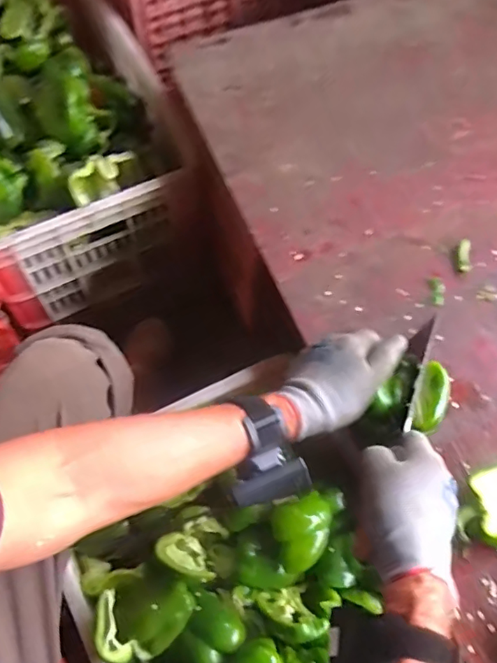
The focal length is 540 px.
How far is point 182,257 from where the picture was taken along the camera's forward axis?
0.91m

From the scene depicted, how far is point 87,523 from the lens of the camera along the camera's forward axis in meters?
0.35

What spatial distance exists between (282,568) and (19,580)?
0.25 m

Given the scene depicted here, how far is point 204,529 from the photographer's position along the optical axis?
21.10 inches

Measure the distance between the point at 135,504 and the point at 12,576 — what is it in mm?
143

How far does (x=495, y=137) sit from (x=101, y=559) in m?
0.71

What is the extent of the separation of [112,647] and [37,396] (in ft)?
0.82

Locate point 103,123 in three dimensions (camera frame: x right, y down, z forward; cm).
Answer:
(-22.4, -30.0, 90.7)

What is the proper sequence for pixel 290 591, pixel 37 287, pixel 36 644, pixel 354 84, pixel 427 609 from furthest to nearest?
pixel 37 287 > pixel 354 84 > pixel 290 591 > pixel 36 644 > pixel 427 609

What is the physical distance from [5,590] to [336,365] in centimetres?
34.0

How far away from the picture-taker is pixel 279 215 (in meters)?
0.69

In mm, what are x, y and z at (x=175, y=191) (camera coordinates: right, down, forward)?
(-103, -182, 810)

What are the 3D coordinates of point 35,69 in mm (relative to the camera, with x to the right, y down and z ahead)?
(-362, -420, 1021)

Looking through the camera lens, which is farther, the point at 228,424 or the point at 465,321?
the point at 465,321

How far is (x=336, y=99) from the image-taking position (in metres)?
0.77

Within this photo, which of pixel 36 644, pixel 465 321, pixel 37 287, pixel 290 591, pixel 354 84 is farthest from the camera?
pixel 37 287

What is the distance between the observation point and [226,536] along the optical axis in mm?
538

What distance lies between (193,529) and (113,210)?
470 mm

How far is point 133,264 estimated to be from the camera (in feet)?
2.92

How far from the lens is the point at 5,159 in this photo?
86.4cm

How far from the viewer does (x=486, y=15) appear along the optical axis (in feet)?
2.82

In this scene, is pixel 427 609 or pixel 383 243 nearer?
pixel 427 609

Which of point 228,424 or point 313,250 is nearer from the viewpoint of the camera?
point 228,424
